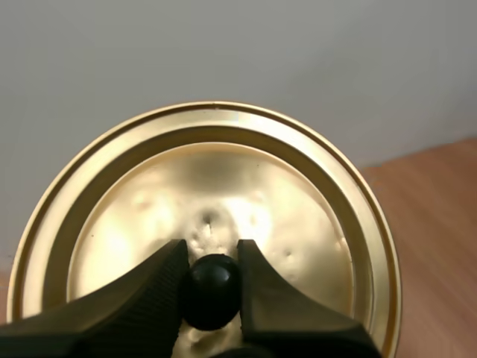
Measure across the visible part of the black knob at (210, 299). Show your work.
Real size ≈ 2.8 cm
Opposite edges: (210, 254), (210, 330)
Size in the image = 330 − 254 = 76 px
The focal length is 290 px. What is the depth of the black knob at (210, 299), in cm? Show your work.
Depth = focal length × real size ÷ size in the image = 290 × 2.8 ÷ 76 = 10.7 cm
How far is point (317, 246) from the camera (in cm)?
14.7
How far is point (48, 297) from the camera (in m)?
0.128
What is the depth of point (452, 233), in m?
0.456
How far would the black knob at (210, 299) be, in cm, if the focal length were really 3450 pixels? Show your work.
Depth = focal length × real size ÷ size in the image = 3450 × 2.8 ÷ 76 = 127.1 cm
